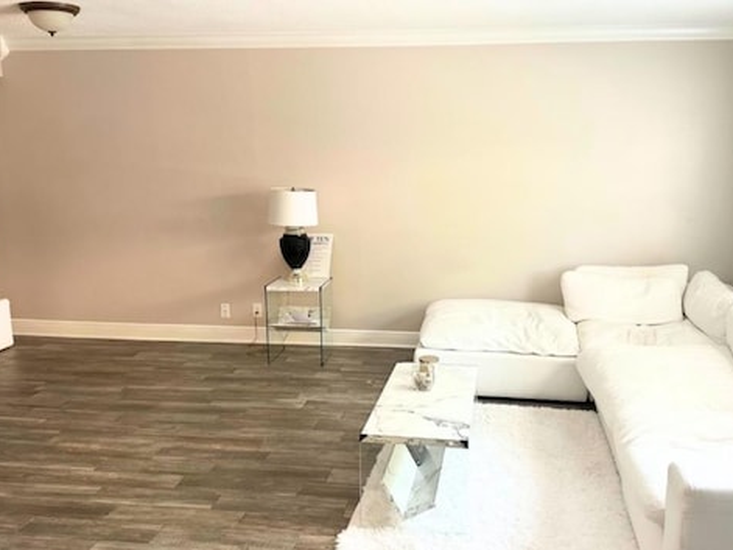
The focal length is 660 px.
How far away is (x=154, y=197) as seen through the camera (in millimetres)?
5297

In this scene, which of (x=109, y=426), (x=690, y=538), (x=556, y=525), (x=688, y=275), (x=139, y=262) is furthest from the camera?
(x=139, y=262)

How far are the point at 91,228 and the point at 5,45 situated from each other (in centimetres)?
147

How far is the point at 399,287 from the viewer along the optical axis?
5100 mm

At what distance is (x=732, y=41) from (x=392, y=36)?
230 centimetres

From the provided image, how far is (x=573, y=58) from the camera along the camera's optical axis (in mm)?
4551

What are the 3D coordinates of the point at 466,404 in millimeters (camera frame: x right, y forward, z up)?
(462, 3051, -597)

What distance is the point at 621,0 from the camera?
3.57 metres

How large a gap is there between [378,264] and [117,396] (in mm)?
2033

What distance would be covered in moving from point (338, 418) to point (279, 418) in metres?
0.34

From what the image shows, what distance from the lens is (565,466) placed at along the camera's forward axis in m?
3.19

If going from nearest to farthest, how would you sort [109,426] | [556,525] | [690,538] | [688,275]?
[690,538] → [556,525] → [109,426] → [688,275]

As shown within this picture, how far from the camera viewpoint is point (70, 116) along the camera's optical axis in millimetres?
5294

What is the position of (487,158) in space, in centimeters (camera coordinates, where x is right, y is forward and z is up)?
(88, 478, 85)

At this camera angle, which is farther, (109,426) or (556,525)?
(109,426)

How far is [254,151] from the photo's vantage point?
5.10 metres

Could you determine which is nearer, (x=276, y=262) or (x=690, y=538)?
(x=690, y=538)

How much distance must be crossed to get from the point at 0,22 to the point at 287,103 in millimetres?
1889

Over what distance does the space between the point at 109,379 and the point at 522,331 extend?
9.11ft

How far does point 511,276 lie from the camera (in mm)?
4930

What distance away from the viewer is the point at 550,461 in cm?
324

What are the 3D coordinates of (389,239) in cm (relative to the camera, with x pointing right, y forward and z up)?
(18, 505, 27)

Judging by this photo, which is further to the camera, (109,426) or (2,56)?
(2,56)
